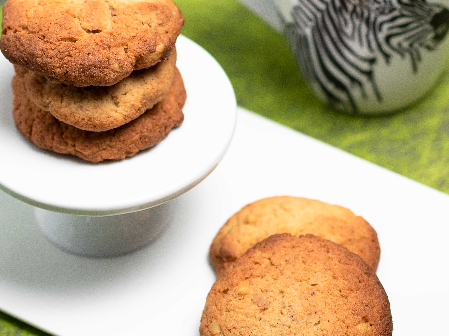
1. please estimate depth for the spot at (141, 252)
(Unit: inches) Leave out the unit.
19
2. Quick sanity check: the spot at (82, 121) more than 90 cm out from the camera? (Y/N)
N
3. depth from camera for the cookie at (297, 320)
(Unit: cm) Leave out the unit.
42
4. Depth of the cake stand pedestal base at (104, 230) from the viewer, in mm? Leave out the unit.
468
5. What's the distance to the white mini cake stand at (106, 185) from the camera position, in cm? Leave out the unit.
42
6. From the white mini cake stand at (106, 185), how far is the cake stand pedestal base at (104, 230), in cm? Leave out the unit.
5
